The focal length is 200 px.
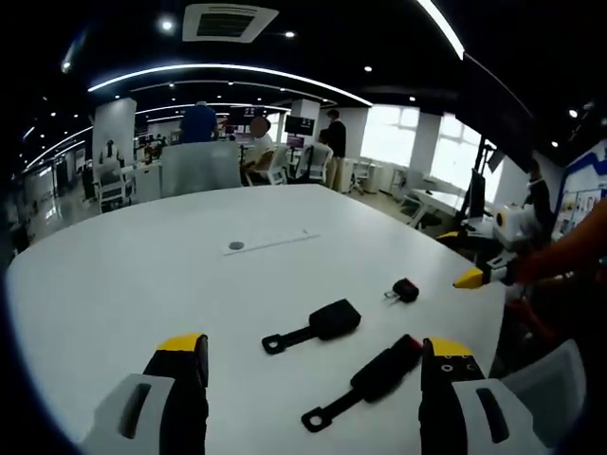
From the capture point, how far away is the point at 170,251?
1.345ft

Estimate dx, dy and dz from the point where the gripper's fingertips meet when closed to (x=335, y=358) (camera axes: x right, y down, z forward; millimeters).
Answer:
(29, 107, 136)

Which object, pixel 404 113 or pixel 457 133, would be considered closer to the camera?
pixel 457 133

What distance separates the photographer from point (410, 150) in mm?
3843

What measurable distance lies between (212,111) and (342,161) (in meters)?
2.44

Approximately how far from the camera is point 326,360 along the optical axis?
24.9 centimetres

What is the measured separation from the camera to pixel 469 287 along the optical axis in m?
0.23

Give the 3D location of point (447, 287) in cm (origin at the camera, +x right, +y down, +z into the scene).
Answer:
(34.9, 11.6, 42.8)

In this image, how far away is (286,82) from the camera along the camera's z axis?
3.95m

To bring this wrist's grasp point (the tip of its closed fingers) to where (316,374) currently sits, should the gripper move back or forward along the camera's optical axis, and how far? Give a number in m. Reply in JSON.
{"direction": "forward", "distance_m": 0.111}

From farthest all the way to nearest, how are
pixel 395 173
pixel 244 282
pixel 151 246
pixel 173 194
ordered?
pixel 395 173 → pixel 173 194 → pixel 151 246 → pixel 244 282

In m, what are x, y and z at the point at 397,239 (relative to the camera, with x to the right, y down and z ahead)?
(0.292, -0.013, 0.647)

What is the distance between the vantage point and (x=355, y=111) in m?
4.80

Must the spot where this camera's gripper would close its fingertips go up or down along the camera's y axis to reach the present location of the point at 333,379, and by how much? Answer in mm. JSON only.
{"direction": "down", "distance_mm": 123}

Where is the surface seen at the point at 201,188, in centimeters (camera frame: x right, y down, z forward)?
(-58.9, -29.2, 91.8)

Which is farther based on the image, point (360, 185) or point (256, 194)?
point (360, 185)

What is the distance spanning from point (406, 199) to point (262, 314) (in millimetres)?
2243

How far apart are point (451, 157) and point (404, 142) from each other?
1.24 meters

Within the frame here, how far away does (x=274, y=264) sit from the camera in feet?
1.43

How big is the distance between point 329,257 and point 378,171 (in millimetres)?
4495

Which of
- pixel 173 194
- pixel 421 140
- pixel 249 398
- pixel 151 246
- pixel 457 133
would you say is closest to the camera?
pixel 249 398

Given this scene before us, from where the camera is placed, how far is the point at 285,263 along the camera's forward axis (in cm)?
44.8

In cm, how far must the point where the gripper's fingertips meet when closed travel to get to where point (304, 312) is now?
22.0

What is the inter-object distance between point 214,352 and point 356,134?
5.90 m

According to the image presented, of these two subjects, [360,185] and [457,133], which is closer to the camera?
[457,133]

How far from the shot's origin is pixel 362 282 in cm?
42.0

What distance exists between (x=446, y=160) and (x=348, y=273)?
4.23 metres
